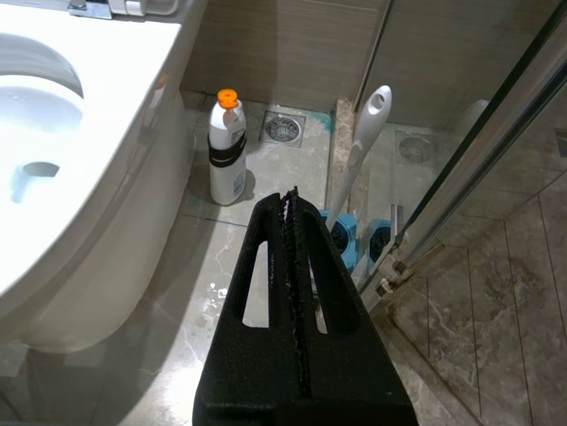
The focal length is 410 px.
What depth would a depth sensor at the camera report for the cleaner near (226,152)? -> Its depth is about 71.0 cm.
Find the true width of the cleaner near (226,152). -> Something like 6.8 cm.
